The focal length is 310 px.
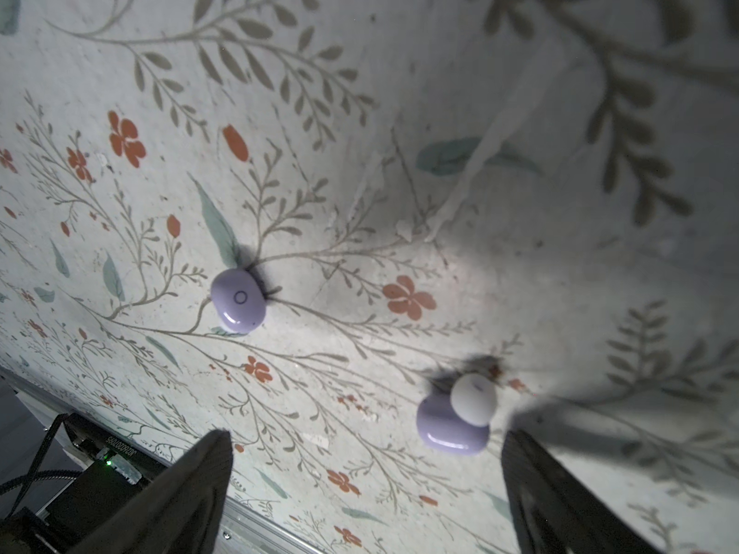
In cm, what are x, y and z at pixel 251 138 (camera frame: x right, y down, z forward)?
(-3.2, -3.5, 8.3)

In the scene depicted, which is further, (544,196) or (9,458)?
(9,458)

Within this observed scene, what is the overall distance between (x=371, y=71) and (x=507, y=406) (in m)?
0.09

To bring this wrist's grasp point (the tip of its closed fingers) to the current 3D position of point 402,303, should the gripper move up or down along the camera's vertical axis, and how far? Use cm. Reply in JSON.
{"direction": "up", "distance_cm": 4.2}

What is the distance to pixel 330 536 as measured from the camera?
0.697ft

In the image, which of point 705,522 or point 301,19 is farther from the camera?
point 705,522

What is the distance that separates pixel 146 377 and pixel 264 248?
170 mm

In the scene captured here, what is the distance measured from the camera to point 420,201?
7.3 cm

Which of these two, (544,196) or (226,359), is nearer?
(544,196)

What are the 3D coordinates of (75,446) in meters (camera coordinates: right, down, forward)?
(-0.353, 0.189, 0.376)

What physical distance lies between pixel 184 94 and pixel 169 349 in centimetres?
13.3

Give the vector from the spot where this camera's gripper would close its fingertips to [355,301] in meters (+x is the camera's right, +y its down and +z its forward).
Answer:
(-0.005, -0.042, 0.001)

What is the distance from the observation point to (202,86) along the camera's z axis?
82mm

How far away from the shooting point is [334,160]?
0.08 m

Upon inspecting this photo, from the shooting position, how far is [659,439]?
0.258 ft

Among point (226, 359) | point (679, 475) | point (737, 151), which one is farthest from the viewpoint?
point (226, 359)

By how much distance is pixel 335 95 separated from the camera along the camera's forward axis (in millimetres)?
69

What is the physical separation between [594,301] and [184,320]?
0.16 m

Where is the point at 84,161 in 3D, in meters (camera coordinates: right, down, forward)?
(-0.109, -0.041, 0.118)

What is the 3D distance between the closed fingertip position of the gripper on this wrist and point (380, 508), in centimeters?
9.1

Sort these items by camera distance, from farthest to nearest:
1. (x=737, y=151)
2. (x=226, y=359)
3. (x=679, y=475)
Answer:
(x=226, y=359) > (x=679, y=475) > (x=737, y=151)

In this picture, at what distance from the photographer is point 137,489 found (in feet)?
1.07

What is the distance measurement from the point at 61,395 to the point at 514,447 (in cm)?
46.5

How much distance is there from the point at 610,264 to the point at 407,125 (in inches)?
1.97

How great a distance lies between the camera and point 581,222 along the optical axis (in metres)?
0.06

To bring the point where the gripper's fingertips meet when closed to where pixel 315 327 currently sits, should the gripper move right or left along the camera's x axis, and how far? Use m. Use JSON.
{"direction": "left", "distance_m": 0.020}

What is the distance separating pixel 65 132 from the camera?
11.5cm
